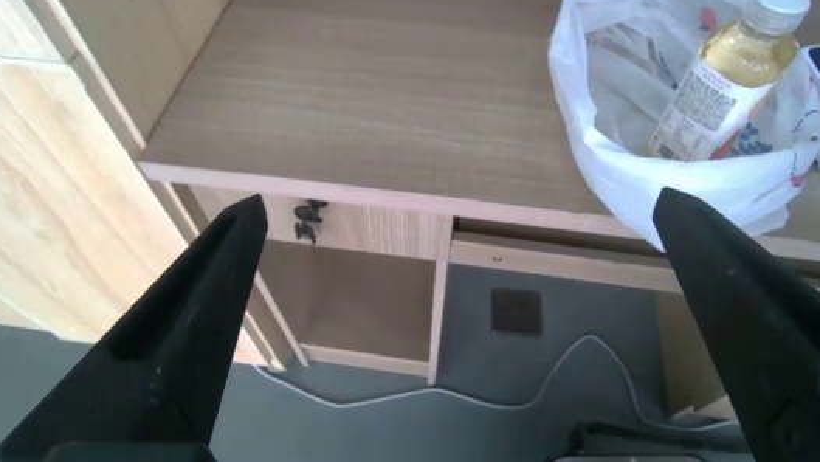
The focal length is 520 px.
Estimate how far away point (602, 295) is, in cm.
118.2
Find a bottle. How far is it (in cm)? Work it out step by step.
Position in the image: (746, 56)
Edges: (699, 52), (765, 98)
Size in the image = √((765 − 699)² + (98 − 52)²) = 80 px
Real size ≈ 6.1 cm
Distance = focal length × real size ÷ size in the image = 520 × 6.1 ÷ 80 = 39.6 cm
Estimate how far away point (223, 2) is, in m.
0.625
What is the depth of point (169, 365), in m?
0.085
